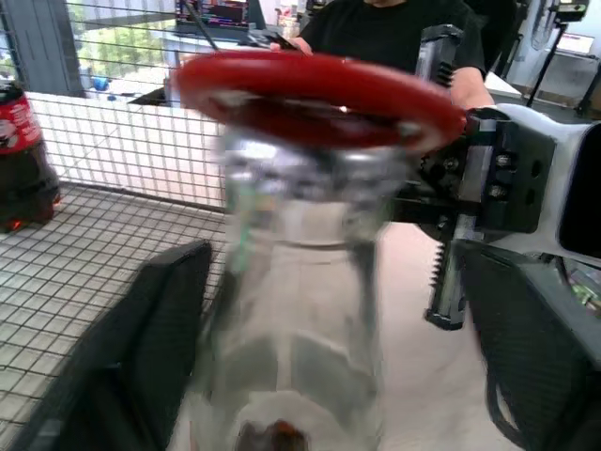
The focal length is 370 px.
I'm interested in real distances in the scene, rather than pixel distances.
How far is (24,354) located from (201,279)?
0.180 meters

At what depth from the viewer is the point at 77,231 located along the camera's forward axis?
30.2 centimetres

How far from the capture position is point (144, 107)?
55.4cm

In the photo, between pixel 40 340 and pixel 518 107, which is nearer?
pixel 518 107

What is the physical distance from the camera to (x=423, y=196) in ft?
0.439

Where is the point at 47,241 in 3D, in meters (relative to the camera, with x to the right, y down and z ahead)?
(-0.200, 0.010, 0.289)

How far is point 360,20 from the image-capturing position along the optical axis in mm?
940

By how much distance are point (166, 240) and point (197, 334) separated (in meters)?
0.234

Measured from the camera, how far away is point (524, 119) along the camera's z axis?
12.9cm

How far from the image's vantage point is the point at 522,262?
7.7cm

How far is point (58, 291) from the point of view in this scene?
0.808ft

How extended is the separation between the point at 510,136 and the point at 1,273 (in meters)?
0.313

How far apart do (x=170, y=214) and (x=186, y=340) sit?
275mm

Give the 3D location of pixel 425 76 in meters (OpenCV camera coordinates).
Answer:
(0.048, -0.058, 0.142)

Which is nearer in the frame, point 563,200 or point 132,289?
point 132,289

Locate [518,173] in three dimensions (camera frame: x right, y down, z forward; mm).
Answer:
(71, -18, 120)

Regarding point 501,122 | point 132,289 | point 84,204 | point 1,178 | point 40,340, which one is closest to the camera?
point 132,289

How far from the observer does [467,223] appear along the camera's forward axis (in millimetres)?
128

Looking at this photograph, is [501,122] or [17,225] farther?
[17,225]

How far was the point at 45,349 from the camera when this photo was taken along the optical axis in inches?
8.21

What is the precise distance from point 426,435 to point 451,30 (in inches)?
7.31

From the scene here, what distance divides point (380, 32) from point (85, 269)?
901mm

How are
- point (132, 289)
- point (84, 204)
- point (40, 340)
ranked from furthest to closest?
point (84, 204), point (40, 340), point (132, 289)
